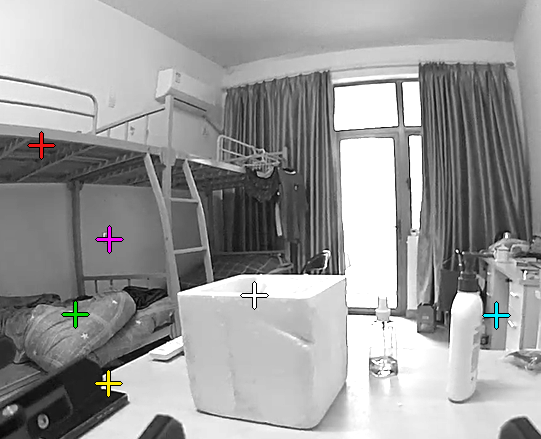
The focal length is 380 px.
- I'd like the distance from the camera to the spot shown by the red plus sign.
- 1.58 metres.
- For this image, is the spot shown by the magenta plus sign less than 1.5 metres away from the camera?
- Nope.
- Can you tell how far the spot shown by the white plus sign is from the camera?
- 0.41 metres.
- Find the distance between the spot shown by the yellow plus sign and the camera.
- 0.57 metres.
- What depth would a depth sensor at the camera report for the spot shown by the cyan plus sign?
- 2.21 metres.
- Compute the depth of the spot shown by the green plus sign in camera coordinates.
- 1.50 metres.
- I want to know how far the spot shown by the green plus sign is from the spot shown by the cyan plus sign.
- 2.56 metres.
